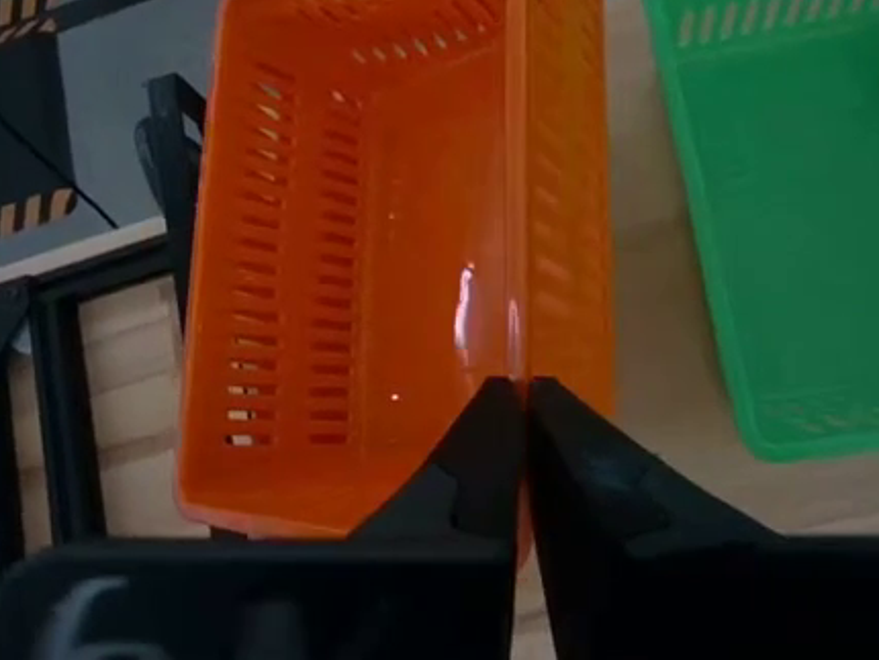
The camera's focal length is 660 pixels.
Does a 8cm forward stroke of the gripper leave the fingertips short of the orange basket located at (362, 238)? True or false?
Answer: true
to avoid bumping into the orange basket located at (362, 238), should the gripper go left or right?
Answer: right
